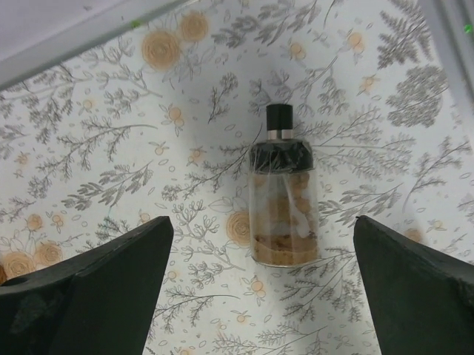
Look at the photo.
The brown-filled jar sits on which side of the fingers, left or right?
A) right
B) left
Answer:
A
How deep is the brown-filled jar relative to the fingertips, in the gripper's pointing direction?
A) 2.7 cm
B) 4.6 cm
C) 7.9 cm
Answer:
C
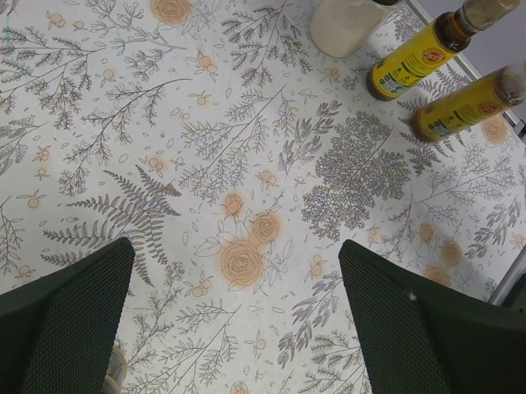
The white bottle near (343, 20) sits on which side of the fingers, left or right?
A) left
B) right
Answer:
B
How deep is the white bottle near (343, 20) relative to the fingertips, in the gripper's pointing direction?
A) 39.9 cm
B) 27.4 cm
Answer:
B
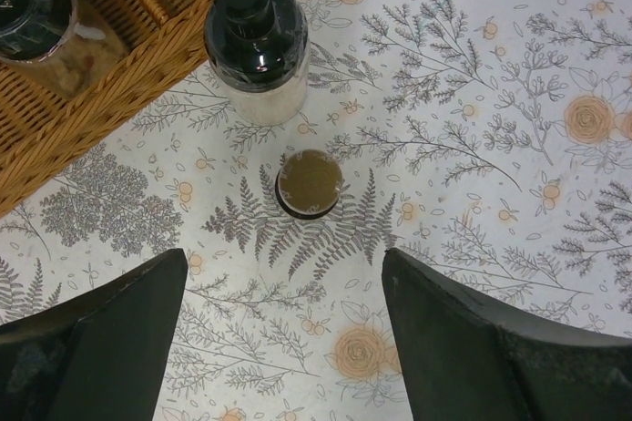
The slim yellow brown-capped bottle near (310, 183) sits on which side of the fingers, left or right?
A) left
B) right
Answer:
B
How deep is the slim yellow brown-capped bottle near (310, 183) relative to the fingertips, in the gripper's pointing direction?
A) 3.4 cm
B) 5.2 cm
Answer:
A
